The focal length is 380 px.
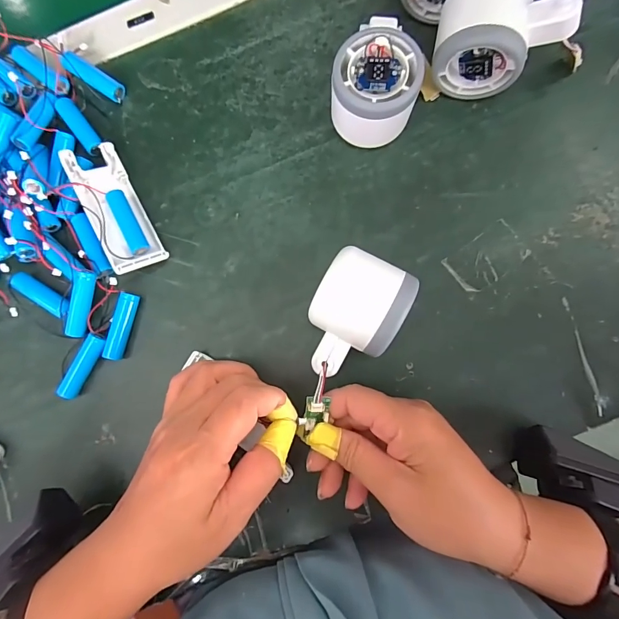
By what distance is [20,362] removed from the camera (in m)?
0.287

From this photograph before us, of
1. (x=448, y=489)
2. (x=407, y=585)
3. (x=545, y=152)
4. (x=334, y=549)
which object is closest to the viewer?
(x=448, y=489)

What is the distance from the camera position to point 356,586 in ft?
0.766

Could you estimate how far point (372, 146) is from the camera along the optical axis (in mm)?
291

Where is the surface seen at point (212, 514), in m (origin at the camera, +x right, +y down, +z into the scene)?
(-0.050, 0.105, 0.195)

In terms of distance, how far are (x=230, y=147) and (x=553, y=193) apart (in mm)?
248

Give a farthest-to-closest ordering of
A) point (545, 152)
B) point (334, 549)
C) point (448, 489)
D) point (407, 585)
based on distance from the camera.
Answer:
point (545, 152) → point (334, 549) → point (407, 585) → point (448, 489)

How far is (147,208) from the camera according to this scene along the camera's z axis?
0.295 m

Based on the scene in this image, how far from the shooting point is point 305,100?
0.299m

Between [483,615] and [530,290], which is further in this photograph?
[530,290]

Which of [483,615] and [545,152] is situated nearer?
[483,615]

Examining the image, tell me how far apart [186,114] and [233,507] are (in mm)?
288

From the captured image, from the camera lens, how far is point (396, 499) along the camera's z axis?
20.8 centimetres

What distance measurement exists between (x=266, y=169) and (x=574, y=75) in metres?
0.244

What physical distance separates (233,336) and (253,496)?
0.116 metres

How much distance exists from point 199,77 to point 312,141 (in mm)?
108

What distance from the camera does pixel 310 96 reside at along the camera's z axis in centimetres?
29.9

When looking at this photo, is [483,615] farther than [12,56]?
No

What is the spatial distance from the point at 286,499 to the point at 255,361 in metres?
0.101

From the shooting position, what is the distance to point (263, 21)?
0.303 metres

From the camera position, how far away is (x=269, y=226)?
293 millimetres

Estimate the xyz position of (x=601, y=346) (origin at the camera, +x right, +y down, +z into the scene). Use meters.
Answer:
(0.204, 0.026, 0.274)

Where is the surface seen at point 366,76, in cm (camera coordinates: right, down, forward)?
(3.7, -15.4, 24.7)
